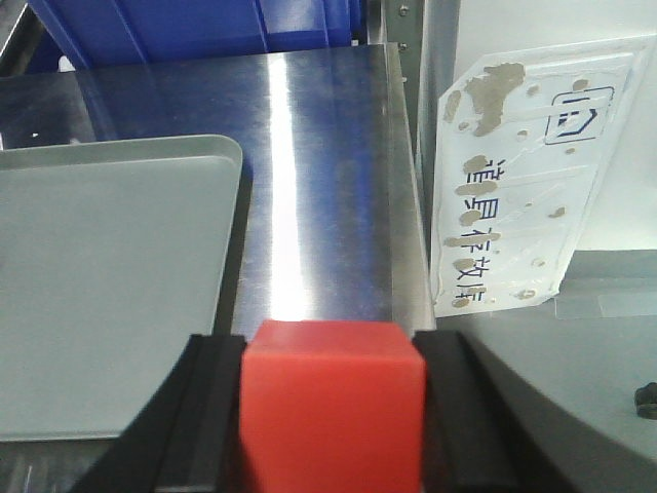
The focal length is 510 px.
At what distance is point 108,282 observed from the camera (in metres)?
0.351

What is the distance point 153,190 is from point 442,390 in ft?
1.172

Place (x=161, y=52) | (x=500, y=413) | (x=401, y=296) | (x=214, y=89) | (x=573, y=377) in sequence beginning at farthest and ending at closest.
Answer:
(x=573, y=377) > (x=161, y=52) > (x=214, y=89) > (x=401, y=296) > (x=500, y=413)

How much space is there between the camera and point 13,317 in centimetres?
34.1

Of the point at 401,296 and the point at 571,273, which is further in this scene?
the point at 571,273

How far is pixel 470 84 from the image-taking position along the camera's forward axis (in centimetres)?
75.5

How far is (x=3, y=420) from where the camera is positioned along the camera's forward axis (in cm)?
29.6

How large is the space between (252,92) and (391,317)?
28.1cm

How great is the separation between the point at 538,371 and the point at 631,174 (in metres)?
0.448

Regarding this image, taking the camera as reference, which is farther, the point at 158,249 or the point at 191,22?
the point at 191,22

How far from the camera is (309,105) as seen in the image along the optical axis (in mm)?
468

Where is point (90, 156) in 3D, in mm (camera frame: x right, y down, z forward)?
(-202, -62, 434)

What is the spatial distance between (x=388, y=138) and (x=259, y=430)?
357 mm

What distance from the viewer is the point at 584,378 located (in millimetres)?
1065

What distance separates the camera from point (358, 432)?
0.090m

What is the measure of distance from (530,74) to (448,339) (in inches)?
29.15

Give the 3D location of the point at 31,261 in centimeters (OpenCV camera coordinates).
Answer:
(-21.5, 2.3, 37.2)

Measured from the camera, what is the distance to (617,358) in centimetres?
108.1

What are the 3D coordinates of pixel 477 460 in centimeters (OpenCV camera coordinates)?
(2.2, 3.5, 7.7)

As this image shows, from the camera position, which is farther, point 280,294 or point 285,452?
point 280,294

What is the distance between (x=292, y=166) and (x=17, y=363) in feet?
0.763

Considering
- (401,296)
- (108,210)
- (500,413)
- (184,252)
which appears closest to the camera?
(500,413)

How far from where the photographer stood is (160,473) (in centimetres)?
7.3
